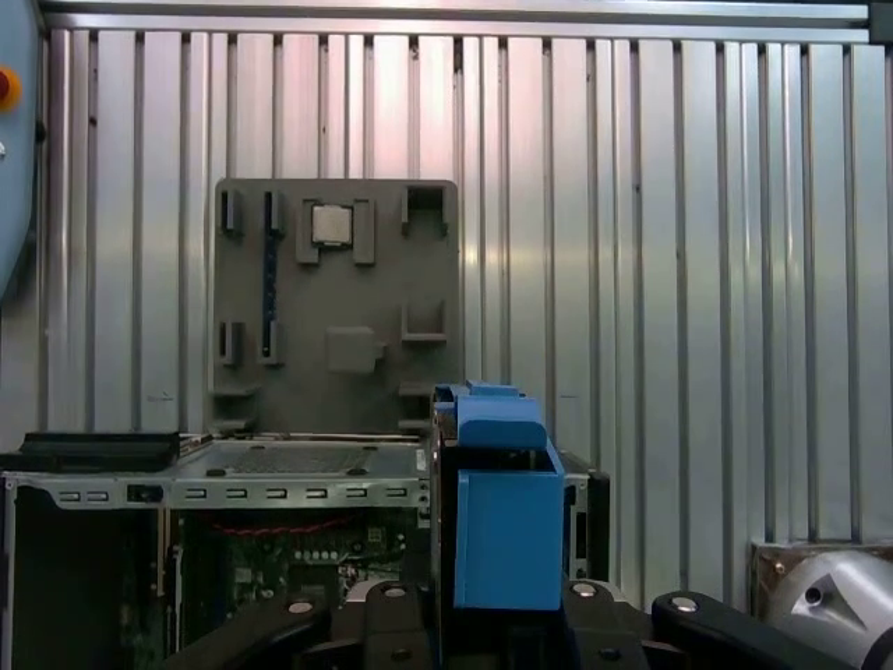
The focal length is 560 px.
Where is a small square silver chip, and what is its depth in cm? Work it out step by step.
Location: (332, 222)
Edges: (332, 205), (332, 244)
Apparent size = 244 − 205 = 39 px
True size ≈ 3.3 cm
Distance = focal length × true size / apparent size = 560 × 3.3 / 39 = 47.4 cm
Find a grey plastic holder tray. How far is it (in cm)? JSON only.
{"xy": [336, 334], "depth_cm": 33.7}
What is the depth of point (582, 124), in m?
0.498
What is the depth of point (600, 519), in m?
0.315
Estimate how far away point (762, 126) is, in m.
0.505
